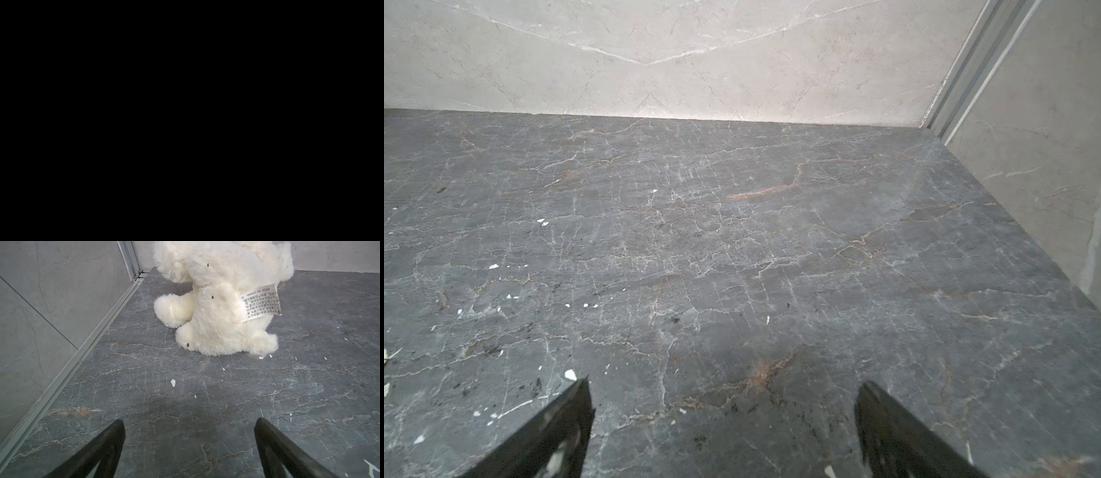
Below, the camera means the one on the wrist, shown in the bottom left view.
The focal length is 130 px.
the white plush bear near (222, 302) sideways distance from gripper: Right: 32mm
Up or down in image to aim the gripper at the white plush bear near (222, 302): Up
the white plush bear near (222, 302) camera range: 126mm
